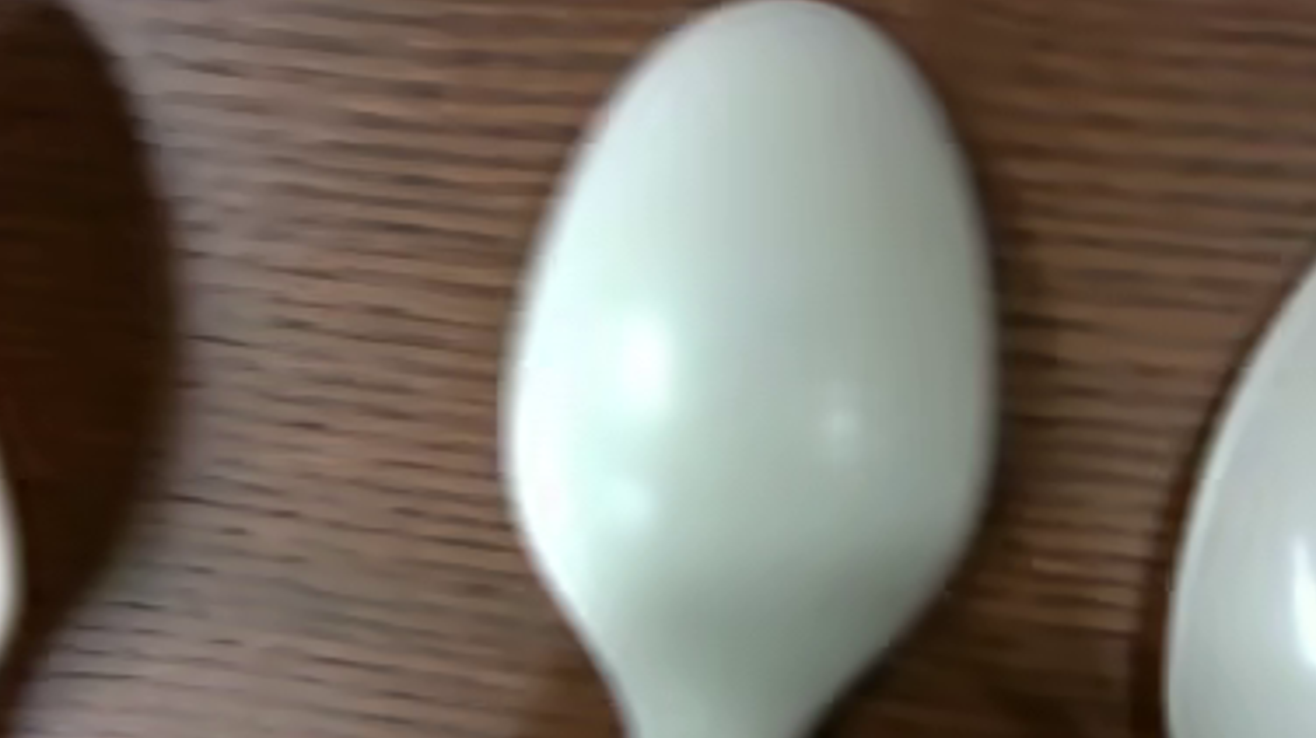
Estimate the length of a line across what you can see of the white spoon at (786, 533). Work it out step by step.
Physical size ≈ 3.2 cm
Endpoints: (526, 533), (967, 533)
Size in pixels = 967 − 526 = 441 px
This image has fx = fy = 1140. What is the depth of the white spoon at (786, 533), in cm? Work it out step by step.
Depth = focal length × physical size ÷ size in pixels = 1140 × 3.2 ÷ 441 = 8.3 cm
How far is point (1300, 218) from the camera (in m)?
0.085
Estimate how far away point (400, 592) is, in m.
0.093
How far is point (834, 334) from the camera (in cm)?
7.8
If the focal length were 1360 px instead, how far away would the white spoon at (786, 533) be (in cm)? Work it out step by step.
Depth = focal length × physical size ÷ size in pixels = 1360 × 3.2 ÷ 441 = 9.9 cm
